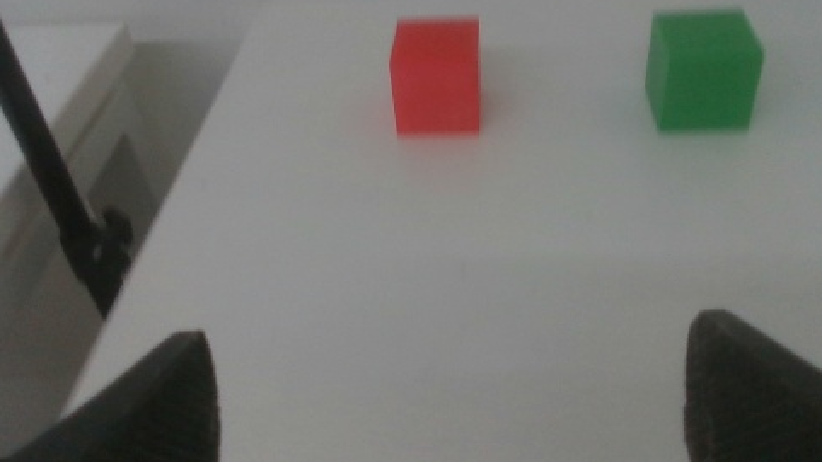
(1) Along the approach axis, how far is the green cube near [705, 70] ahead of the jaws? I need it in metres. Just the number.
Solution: 0.31
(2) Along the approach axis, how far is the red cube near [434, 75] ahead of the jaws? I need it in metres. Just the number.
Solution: 0.32
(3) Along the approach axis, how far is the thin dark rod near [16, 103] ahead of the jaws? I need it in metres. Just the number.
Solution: 0.31
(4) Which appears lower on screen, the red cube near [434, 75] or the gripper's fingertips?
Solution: the gripper's fingertips
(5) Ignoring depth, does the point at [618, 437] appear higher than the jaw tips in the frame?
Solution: no
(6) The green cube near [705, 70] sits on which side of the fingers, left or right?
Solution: right
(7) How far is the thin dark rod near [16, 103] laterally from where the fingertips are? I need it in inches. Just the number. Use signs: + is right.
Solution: -9
